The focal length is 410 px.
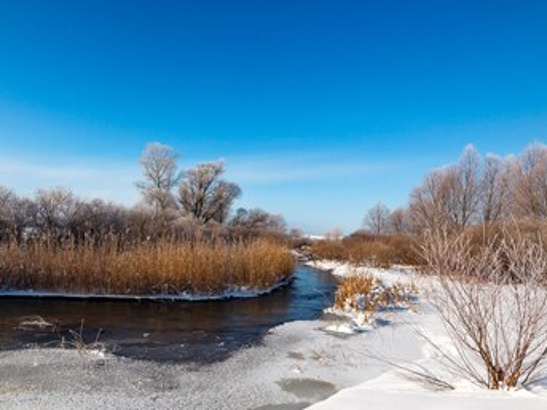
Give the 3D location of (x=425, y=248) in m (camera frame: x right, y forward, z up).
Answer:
(1.59, 4.89, -0.48)

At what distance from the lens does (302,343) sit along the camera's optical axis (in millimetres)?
7314

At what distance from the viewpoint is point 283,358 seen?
6337mm

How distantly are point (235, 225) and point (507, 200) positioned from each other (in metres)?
22.6

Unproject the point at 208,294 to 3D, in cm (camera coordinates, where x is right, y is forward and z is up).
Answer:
(-221, 1300, -292)

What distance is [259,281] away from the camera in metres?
14.7

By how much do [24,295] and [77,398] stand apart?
9036 mm

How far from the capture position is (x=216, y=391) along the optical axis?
15.4ft

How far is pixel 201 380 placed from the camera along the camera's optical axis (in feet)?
16.7

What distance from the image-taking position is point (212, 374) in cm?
541

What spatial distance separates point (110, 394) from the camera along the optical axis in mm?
4188

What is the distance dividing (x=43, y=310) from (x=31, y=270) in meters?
2.79

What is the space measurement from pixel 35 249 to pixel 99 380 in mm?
9196

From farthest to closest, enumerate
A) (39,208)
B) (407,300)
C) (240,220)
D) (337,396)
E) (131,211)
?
(240,220)
(131,211)
(39,208)
(407,300)
(337,396)

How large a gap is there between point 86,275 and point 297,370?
341 inches

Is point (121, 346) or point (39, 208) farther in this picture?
point (39, 208)

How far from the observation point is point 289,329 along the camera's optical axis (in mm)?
8595

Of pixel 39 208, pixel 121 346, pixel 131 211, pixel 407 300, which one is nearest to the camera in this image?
pixel 121 346

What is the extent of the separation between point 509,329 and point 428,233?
5.24 feet

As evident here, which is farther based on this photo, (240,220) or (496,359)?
(240,220)

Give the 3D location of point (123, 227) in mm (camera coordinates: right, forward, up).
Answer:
(-8933, 22662, -1329)

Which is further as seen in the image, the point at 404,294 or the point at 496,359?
the point at 404,294

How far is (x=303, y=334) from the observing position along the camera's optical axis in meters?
8.10
